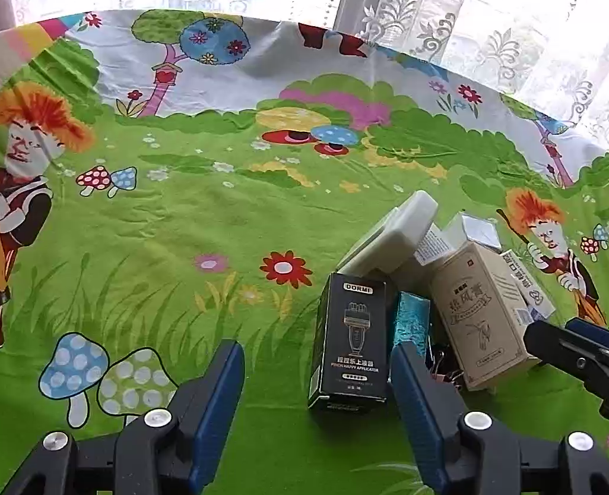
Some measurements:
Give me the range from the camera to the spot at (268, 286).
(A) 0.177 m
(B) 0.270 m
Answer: B
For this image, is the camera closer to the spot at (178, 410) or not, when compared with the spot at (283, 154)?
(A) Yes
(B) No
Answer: A
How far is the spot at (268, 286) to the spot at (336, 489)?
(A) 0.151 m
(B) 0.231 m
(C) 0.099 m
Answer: A
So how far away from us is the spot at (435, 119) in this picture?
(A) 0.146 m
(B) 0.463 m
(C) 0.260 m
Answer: B
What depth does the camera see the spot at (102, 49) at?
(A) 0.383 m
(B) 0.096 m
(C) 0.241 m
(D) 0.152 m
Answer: A
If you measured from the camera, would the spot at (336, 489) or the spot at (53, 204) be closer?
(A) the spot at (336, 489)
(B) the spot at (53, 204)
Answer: A
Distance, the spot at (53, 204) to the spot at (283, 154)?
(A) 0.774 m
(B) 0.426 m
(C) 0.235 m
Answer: C
